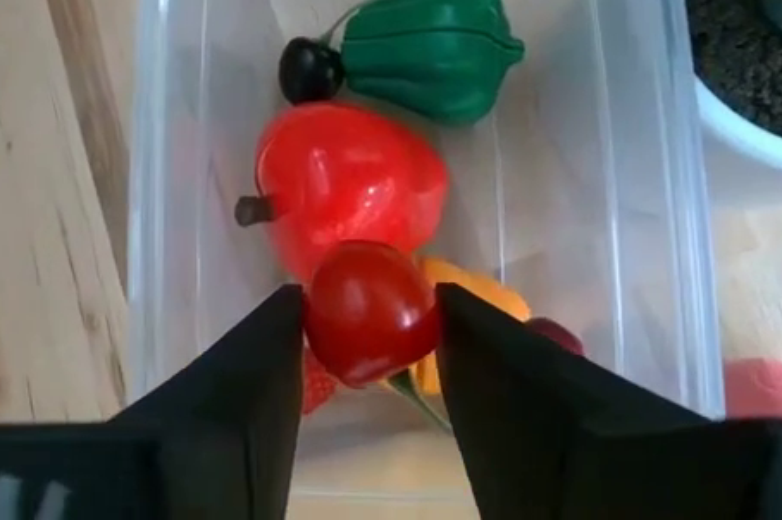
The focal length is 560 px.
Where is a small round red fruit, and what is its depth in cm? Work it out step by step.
Pixel: (367, 310)
Edge pixels: (372, 243), (372, 381)
Size in the image = 381 - 243 = 138 px
Actual size ≈ 2.3 cm
Depth = focal length · actual size / size in the image = 560 · 2.3 / 138 = 9.3 cm
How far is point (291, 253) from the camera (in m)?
0.164
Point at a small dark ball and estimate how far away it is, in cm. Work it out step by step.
Pixel: (310, 69)
Edge pixels: (279, 70), (343, 70)
Size in the image = 343 - 279 = 64 px
Actual size ≈ 2.2 cm
Depth = focal length · actual size / size in the image = 560 · 2.2 / 64 = 19.2 cm
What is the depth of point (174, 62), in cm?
13.7
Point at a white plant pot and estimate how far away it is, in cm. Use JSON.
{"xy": [777, 124], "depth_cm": 13.1}
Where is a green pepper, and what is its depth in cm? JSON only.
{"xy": [429, 47], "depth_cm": 17.0}
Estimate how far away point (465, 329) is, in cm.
8.6
